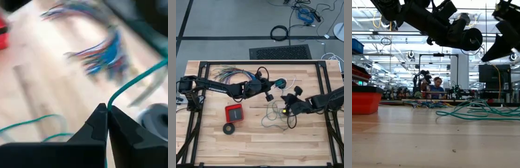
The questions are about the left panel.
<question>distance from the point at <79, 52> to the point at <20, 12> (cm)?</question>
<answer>21.6 cm.</answer>
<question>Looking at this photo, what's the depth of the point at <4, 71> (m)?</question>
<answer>0.290 m.</answer>
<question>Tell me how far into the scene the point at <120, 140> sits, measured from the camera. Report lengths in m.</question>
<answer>0.071 m.</answer>
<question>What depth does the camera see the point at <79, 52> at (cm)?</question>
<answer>36.0 cm.</answer>
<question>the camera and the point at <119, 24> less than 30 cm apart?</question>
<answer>Nope.</answer>
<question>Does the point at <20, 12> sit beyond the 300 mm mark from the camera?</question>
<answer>Yep.</answer>
